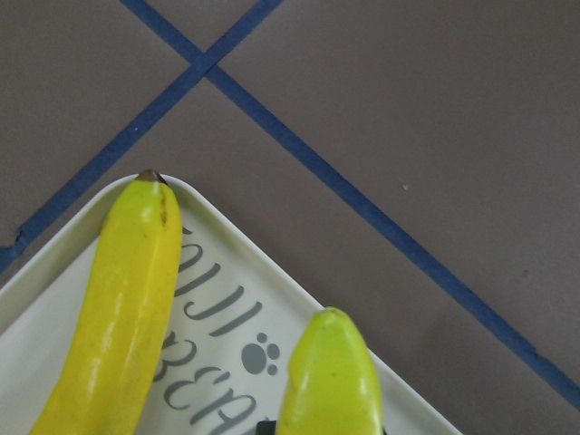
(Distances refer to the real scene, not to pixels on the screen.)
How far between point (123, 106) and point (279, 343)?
15.0cm

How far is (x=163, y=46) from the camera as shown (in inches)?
9.21

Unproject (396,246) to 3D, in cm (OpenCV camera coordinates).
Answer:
(5.6, 1.4, 22.4)

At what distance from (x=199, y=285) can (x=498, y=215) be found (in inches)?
6.48

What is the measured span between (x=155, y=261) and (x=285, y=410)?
8.5 cm

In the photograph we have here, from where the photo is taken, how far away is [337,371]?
0.129 m

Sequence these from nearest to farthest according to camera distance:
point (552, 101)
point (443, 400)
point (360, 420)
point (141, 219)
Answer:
1. point (360, 420)
2. point (141, 219)
3. point (443, 400)
4. point (552, 101)

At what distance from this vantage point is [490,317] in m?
0.222

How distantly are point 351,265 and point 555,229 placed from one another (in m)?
0.116

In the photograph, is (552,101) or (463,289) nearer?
(463,289)

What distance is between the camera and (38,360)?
7.95 inches

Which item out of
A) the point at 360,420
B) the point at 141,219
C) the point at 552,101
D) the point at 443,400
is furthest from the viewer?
the point at 552,101

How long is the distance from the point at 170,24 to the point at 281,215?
12.5 cm

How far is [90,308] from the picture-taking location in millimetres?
173

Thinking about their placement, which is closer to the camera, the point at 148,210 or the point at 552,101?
the point at 148,210

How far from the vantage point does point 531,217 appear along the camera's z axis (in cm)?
23.2

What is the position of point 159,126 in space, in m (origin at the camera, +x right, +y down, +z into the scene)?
(-0.070, -0.050, 0.226)

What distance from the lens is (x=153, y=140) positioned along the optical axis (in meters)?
0.225

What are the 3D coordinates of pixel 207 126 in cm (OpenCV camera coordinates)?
(-4.5, -5.1, 22.8)

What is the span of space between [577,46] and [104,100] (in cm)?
27.7

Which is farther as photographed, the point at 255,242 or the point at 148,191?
the point at 255,242

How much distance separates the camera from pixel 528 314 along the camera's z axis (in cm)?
22.3

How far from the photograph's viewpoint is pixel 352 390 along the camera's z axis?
0.128 m
